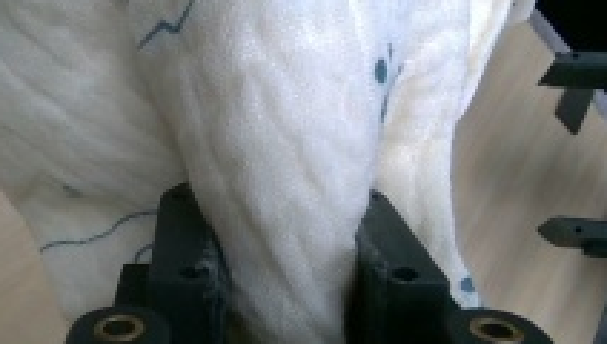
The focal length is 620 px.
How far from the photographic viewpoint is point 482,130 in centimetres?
37.9

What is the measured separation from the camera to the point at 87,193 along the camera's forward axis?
10.0 centimetres

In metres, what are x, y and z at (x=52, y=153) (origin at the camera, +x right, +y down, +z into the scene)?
(-0.039, -0.003, 0.092)

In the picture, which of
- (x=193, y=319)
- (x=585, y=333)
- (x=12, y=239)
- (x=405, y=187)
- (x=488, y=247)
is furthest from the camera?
(x=585, y=333)

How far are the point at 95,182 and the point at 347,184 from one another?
4.1cm

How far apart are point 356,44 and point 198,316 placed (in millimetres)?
40

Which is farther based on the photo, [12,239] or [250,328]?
[12,239]

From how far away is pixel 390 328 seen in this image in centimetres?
7.8

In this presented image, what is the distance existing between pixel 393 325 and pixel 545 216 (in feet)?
1.111

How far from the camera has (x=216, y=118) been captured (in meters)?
0.081

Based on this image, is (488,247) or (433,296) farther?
(488,247)

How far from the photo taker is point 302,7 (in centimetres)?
7.8

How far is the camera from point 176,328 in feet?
0.249

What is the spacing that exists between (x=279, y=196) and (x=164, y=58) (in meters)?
0.024

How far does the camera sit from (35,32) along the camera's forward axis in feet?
0.284

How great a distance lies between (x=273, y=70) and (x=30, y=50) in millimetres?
38

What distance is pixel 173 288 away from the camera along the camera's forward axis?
74mm

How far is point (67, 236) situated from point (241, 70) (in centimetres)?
5.0

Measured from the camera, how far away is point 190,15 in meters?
0.079

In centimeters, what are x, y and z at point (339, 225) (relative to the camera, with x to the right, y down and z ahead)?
(0.4, 0.7, 8.4)

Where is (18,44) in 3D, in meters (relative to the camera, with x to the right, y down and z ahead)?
(-0.042, -0.019, 0.087)

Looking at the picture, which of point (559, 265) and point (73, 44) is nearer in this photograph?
point (73, 44)

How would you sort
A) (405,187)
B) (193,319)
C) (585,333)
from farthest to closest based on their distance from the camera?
1. (585,333)
2. (405,187)
3. (193,319)
